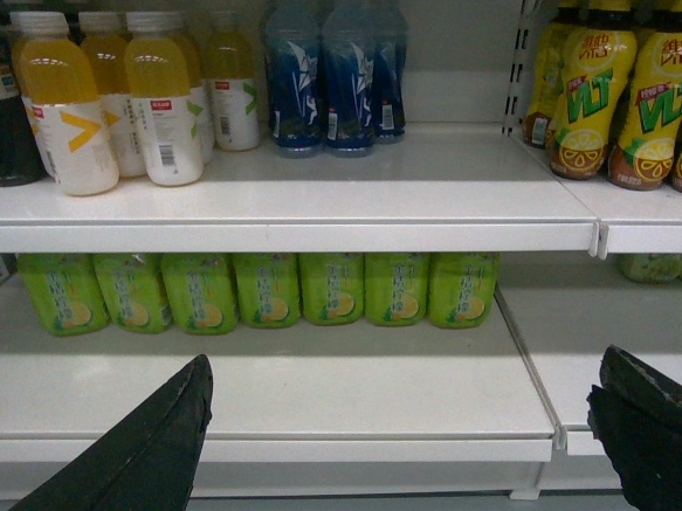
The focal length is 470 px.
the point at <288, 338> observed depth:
72.2 centimetres
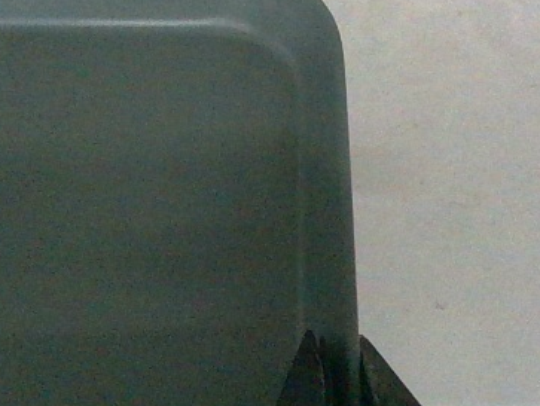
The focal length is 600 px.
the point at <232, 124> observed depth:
13.9 centimetres
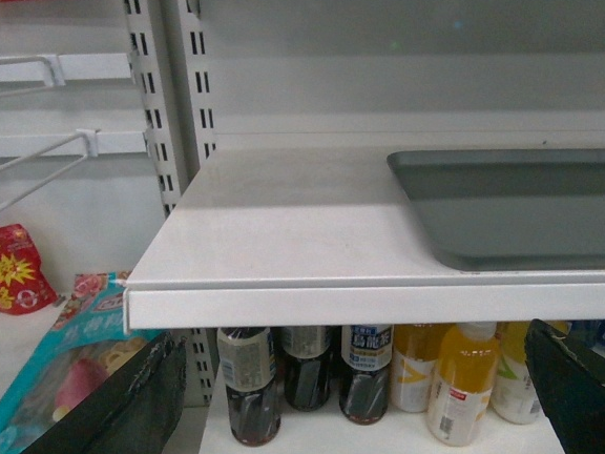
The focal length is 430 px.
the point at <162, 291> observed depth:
32.2 centimetres
